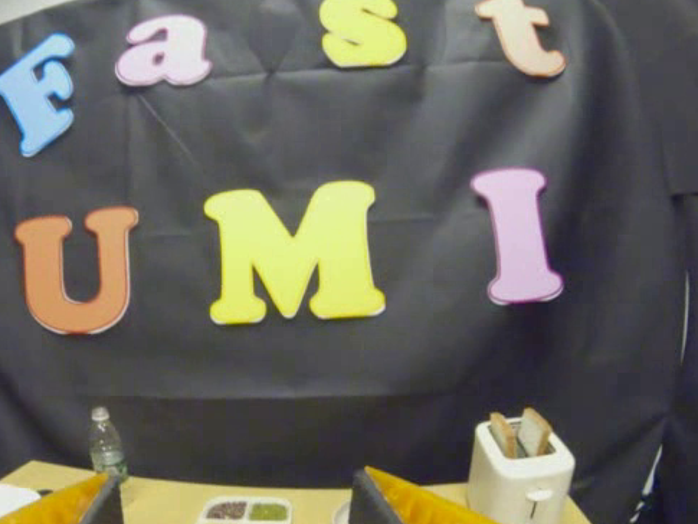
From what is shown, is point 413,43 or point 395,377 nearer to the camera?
point 395,377

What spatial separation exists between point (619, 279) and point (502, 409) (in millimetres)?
420

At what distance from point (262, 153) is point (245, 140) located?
52 mm

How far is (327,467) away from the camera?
2.887 feet

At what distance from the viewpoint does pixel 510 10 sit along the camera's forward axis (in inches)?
40.61

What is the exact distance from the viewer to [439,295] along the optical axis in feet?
3.039

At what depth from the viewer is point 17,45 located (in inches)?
35.81

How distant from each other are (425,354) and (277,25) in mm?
926

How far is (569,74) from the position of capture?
99.3cm

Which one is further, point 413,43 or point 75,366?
point 413,43

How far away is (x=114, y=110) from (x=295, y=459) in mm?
986

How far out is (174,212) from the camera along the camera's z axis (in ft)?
3.113

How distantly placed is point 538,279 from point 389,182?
15.40 inches

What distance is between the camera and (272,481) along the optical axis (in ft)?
2.869

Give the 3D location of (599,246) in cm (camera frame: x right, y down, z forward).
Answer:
(57.3, -5.1, 93.6)

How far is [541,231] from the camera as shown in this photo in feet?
3.084

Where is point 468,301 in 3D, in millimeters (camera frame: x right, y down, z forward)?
(247, 86, 923)

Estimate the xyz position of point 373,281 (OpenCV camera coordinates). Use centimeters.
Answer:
(5.1, 4.4, 93.8)

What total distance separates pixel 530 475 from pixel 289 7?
1207 millimetres

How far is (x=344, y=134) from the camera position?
0.983 meters
